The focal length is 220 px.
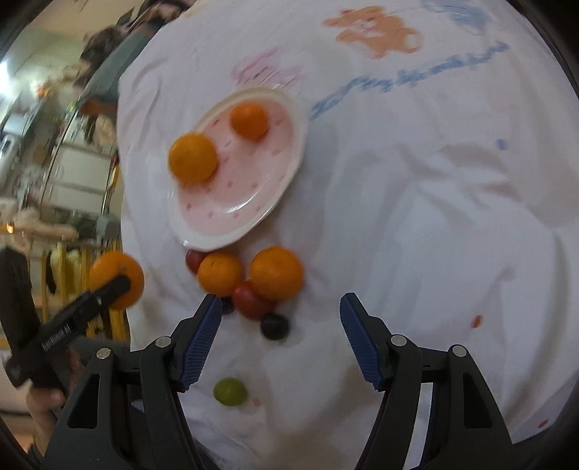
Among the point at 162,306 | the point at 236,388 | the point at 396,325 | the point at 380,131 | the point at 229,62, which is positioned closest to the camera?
the point at 396,325

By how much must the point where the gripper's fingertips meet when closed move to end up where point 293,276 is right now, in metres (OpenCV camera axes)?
(0.008, -0.010, 0.036)

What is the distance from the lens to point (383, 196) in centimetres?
14.5

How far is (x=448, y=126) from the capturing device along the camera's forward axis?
0.127 meters

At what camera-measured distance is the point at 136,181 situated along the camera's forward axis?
30.8 centimetres

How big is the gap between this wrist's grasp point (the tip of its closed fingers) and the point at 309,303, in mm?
49

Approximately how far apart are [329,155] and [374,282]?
0.352ft

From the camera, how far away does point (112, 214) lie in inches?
68.09

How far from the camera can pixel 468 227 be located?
0.115 m

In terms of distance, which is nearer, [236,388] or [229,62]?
[236,388]

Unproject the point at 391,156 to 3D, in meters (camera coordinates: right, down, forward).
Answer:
(0.084, -0.064, 0.147)

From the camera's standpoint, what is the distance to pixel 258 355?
18.4 cm

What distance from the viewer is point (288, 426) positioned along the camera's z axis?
0.488 ft

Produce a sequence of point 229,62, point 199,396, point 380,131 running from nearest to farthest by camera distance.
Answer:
point 380,131 → point 199,396 → point 229,62

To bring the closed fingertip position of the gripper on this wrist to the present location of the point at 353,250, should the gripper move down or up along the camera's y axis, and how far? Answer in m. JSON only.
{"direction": "up", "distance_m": 0.029}

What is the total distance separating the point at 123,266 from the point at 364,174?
231 mm

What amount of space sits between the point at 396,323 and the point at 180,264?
234 mm

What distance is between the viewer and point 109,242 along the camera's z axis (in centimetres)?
156.2

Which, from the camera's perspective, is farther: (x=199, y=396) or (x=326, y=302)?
(x=199, y=396)

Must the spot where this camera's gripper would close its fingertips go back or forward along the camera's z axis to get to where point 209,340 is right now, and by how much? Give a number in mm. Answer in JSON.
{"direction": "back", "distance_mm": 34}

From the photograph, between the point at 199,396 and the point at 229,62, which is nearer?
the point at 199,396

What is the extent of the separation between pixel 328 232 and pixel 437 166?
0.344 ft

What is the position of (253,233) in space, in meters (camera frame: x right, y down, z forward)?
(-0.026, -0.007, 0.210)

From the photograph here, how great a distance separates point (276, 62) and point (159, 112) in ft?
0.860

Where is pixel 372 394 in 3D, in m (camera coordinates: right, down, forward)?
(0.065, 0.111, 0.123)

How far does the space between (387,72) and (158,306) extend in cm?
38.1

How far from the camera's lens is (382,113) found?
0.151 meters
